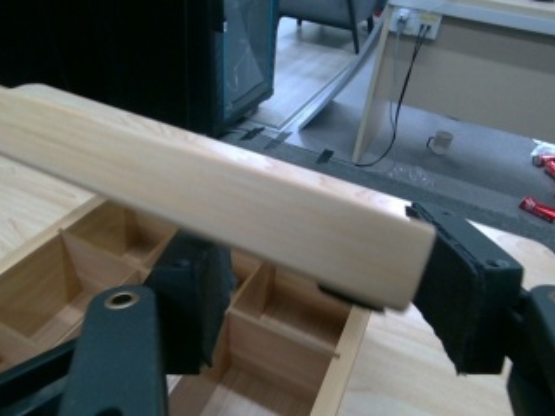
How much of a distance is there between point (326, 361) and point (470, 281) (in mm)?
162

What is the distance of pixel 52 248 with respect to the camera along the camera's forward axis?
269mm

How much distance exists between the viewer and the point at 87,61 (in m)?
1.43

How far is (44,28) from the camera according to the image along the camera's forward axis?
50.71 inches

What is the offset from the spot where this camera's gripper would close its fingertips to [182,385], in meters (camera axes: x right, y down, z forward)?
(-0.067, 0.097, 0.108)

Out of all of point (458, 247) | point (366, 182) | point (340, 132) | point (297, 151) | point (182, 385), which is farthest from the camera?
point (340, 132)

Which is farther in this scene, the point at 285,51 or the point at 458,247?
the point at 285,51

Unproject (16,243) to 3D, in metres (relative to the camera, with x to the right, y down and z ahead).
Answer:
(-0.245, 0.034, 0.360)

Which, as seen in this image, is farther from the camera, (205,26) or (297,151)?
(297,151)

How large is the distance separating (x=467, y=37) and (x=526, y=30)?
0.18 meters

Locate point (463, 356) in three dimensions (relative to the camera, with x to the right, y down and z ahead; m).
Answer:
(0.036, 0.029, 0.072)

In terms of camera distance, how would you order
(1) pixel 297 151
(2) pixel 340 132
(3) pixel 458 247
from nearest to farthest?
(3) pixel 458 247 < (1) pixel 297 151 < (2) pixel 340 132

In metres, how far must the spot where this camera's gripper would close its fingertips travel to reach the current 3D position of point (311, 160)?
1.63

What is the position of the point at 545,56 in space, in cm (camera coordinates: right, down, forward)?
(89.3, -50.5, 121.7)

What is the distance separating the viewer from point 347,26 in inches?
121.66

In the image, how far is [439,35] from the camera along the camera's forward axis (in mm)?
1319

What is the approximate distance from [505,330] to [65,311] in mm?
313

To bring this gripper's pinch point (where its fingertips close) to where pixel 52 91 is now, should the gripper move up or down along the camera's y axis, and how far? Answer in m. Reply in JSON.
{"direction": "up", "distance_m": 0.200}

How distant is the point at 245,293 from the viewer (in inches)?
9.88

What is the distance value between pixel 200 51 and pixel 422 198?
3.494ft

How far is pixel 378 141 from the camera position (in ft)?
6.07

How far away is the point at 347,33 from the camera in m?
3.52

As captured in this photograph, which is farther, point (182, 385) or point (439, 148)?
point (439, 148)

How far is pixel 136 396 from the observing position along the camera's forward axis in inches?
1.88

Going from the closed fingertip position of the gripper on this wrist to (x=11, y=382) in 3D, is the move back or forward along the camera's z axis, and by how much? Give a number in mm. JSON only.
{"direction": "back", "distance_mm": 52}

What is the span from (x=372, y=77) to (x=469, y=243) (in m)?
1.53

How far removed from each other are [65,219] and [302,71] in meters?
2.55
